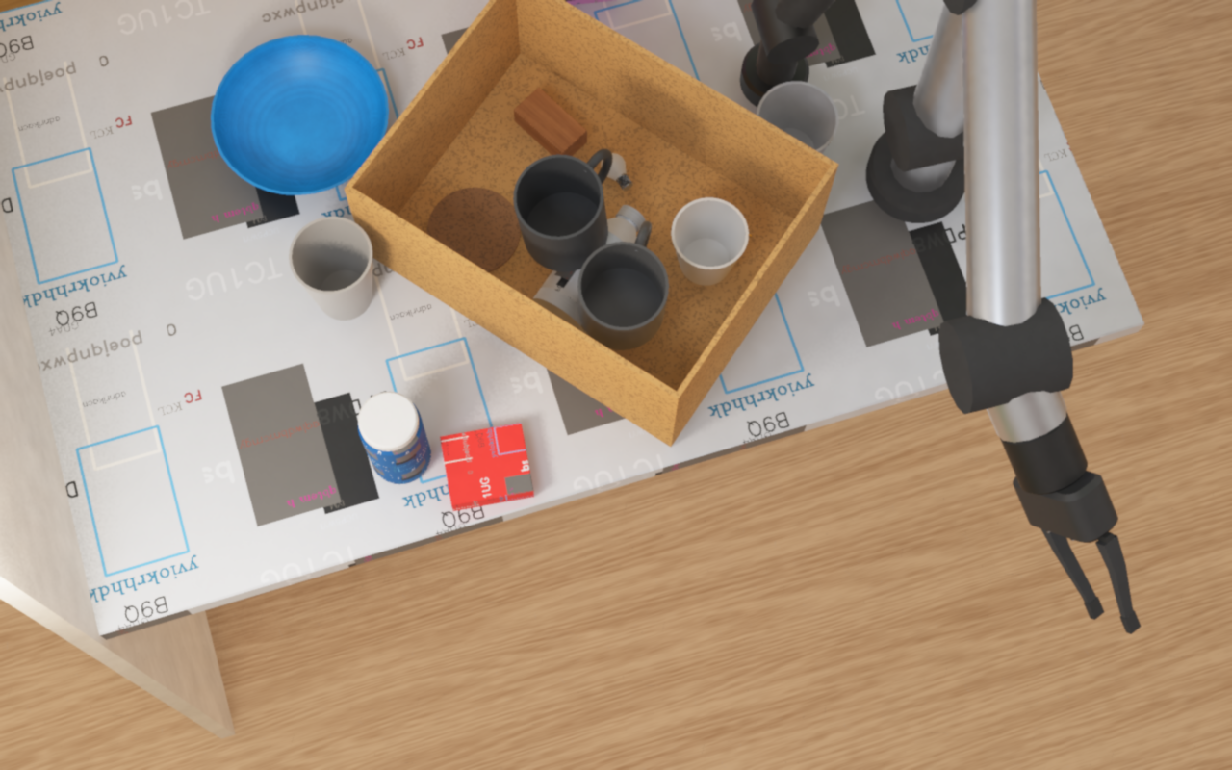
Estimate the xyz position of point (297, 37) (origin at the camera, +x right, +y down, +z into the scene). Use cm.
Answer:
(-35.3, -38.6, 202.2)

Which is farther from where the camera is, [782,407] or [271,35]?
[271,35]

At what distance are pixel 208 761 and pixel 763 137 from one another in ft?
4.120

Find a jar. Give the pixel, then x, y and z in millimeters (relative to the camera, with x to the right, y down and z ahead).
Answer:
(394,437), at (-217, 51, 1786)

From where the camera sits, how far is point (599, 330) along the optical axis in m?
1.832

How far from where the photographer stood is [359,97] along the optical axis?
2.034m

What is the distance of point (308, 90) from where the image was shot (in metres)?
2.046

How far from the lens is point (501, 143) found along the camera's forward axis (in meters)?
2.031

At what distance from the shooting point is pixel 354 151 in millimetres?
2018

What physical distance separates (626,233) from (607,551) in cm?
81.6

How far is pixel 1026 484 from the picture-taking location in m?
1.639

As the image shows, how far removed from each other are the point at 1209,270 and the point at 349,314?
146.8cm

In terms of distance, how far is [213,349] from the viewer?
6.416ft

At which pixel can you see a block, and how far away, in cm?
(550, 124), 200.6 cm

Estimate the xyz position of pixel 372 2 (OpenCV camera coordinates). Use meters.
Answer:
(-0.278, -0.438, 2.087)

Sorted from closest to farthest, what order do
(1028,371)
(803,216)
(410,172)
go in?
(1028,371) → (803,216) → (410,172)

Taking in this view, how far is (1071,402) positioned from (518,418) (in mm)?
1113

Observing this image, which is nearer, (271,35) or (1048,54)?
(271,35)

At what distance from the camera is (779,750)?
2562 mm
